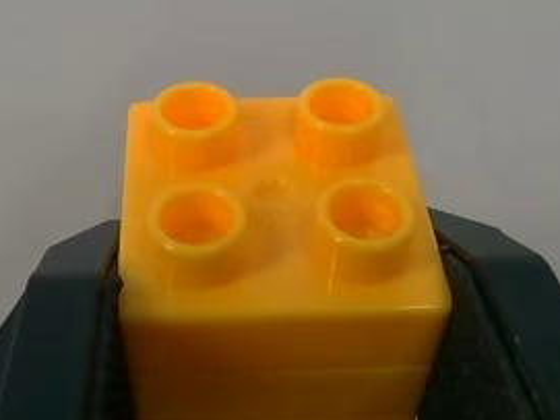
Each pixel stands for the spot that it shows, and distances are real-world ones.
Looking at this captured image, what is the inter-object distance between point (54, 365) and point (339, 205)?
3.2cm

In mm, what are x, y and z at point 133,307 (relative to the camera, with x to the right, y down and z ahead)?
(-14, 9, 75)

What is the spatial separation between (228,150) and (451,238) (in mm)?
25

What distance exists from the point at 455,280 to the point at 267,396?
23 mm

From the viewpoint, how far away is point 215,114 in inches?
3.57

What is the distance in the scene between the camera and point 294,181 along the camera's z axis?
0.087 meters

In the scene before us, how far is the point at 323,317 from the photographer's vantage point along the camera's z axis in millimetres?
76

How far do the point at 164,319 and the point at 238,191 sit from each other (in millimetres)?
17

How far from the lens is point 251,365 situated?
81mm

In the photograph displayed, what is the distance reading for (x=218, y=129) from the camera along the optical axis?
0.086m

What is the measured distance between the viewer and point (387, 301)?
77mm

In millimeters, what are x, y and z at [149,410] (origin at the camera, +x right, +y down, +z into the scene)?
(-14, 21, 86)

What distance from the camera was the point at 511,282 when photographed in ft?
0.247

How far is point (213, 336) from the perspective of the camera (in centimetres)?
7.7

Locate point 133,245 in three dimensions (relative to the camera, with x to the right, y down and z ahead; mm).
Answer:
(-15, 3, 81)

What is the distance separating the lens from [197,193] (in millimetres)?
81
